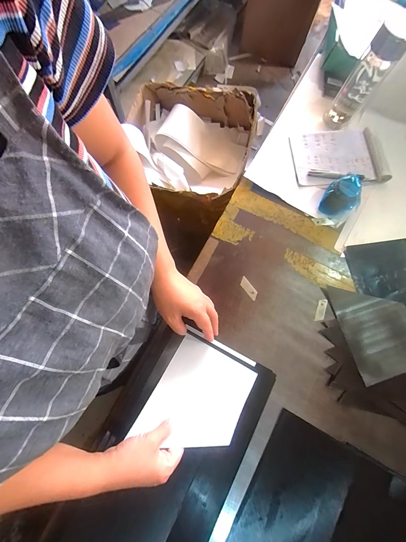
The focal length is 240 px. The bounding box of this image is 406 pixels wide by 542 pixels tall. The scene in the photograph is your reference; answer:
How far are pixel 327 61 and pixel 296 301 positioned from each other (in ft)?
2.05

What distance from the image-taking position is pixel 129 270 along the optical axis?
0.20m

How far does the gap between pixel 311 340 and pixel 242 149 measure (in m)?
0.88

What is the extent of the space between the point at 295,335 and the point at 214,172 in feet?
2.76

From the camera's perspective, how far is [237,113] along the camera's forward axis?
100.6cm

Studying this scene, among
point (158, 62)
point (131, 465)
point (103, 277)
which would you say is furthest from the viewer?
point (158, 62)

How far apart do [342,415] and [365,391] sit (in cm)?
6.3

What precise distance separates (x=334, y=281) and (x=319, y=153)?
1.028ft

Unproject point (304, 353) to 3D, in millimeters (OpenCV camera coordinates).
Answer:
(193, 155, 447)

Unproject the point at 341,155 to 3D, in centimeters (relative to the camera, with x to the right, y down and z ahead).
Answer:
(33.1, -27.4, 56.2)

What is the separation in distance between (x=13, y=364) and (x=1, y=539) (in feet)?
4.60

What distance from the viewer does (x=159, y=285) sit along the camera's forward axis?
1.156ft

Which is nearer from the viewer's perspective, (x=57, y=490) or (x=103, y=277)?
(x=103, y=277)

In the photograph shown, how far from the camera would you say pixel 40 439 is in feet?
0.60

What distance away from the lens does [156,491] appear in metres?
0.84

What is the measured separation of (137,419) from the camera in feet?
1.24

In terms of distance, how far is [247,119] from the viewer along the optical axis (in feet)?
3.28

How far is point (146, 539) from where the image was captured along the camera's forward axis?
74.9 cm

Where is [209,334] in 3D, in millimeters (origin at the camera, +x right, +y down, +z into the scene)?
(11, 109, 405)

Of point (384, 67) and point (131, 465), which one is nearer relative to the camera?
point (131, 465)

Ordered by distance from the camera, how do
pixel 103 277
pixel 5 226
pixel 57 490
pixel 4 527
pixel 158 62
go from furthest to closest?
1. pixel 158 62
2. pixel 4 527
3. pixel 57 490
4. pixel 103 277
5. pixel 5 226

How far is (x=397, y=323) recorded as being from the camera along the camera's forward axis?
465 mm
